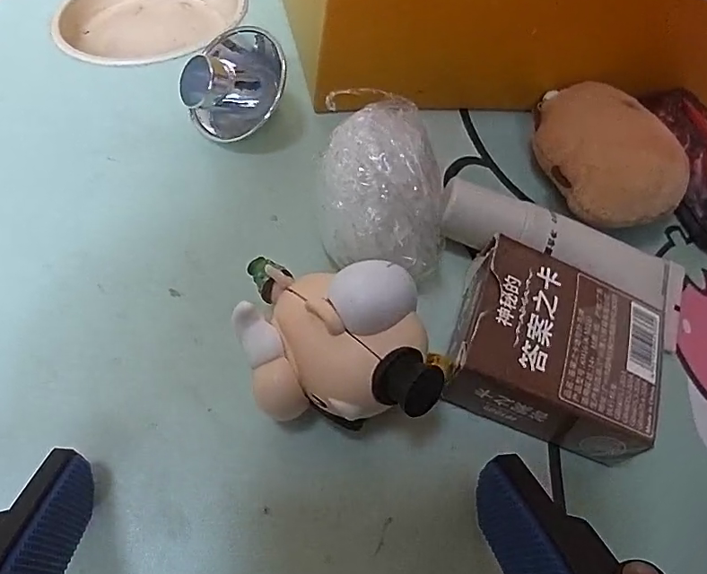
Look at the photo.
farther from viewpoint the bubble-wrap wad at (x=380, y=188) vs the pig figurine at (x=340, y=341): The bubble-wrap wad
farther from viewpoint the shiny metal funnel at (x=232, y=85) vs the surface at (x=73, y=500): The shiny metal funnel at (x=232, y=85)
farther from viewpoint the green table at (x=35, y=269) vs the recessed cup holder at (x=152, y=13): The recessed cup holder
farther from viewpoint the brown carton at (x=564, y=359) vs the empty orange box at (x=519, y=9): The empty orange box
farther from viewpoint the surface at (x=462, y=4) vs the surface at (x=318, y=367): The surface at (x=462, y=4)
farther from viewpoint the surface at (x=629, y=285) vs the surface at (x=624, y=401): The surface at (x=629, y=285)
